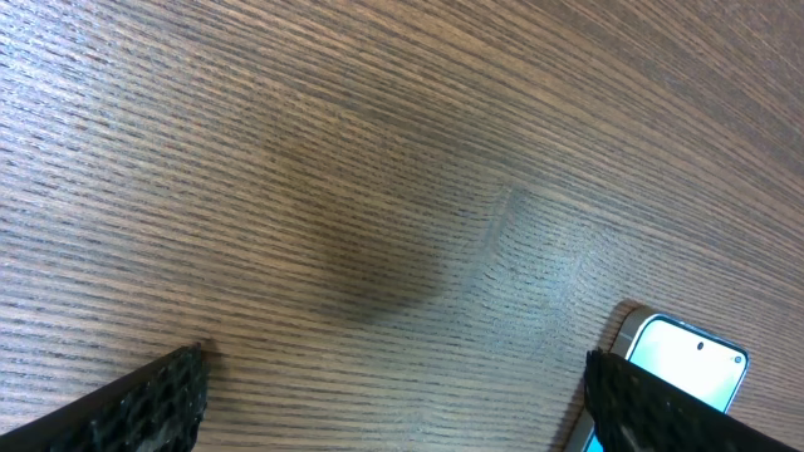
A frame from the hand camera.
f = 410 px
<question>Compute the lateral displacement of the phone from the center of the fingertips.</question>
<answer>0.110 m right.</answer>
<question>How much does the wrist need to advance for the fingertips to be even with the phone?</question>
<answer>0.047 m.</answer>
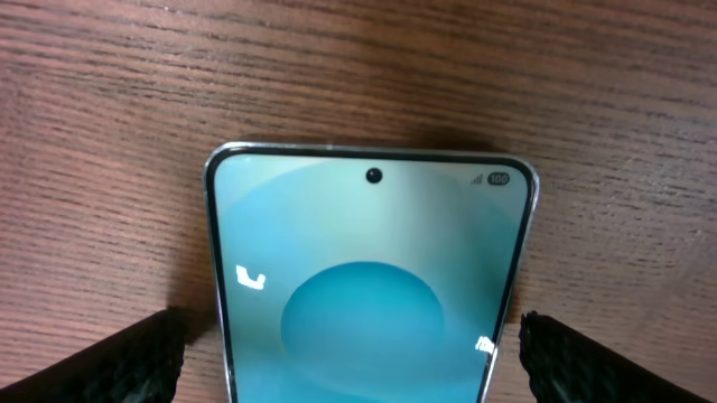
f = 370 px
<question>Compute the lateral displacement of the phone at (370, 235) from the center of the fingertips.</question>
<answer>0.003 m right.</answer>
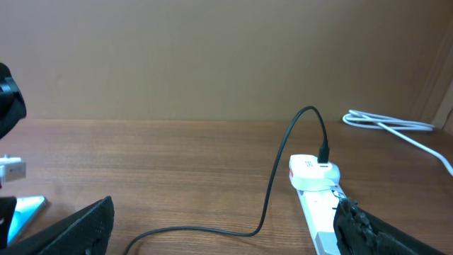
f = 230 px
<question>Compute the lateral displacement of the phone from the center of the fingertips.</question>
<answer>0.289 m left.</answer>
